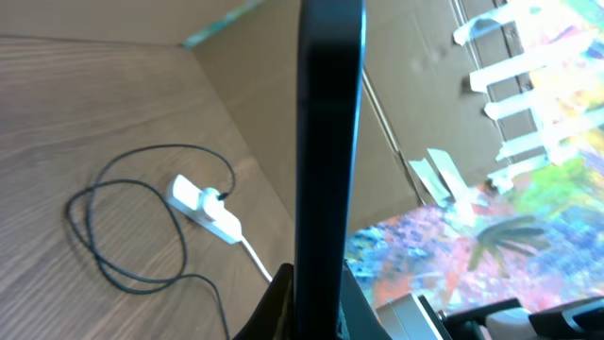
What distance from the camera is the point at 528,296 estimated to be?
3.767 ft

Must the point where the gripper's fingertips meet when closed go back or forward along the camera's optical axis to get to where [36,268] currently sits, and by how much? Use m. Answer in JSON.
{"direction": "forward", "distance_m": 0.246}

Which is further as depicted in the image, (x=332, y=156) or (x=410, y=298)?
(x=410, y=298)

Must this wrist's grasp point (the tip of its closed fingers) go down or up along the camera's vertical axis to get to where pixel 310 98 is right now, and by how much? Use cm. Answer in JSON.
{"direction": "up", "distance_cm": 4.5}

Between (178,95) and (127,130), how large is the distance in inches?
9.50

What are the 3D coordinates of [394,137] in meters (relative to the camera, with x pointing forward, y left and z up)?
(0.996, -0.296, 0.108)

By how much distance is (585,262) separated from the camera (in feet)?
3.480

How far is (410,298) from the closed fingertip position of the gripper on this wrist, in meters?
0.097

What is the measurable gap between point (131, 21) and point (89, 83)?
16.1 centimetres

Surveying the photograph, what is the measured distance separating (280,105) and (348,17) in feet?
3.137

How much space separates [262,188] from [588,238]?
111.8 centimetres

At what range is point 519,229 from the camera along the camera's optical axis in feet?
3.509

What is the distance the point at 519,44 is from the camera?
869 mm

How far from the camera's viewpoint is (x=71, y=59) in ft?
1.677

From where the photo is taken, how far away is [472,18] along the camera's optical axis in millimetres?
858

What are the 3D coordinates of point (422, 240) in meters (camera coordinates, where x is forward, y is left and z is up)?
(1.131, -0.441, -0.258)

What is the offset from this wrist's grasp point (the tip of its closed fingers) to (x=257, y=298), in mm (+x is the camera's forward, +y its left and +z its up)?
(614, 105, -263)

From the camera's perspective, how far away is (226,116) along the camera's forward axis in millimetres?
975

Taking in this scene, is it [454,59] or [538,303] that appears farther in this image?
[538,303]

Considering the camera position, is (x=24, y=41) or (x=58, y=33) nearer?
(x=24, y=41)

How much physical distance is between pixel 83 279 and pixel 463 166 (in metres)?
1.036

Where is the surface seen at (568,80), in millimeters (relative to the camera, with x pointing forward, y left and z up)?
(891, -779, 263)

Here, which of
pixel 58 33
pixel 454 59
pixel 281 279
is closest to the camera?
pixel 281 279

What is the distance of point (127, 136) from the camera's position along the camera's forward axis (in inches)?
21.87

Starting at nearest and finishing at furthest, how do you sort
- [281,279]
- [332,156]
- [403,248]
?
1. [332,156]
2. [281,279]
3. [403,248]

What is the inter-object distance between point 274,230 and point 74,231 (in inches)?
23.40

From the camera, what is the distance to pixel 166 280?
1.624 ft
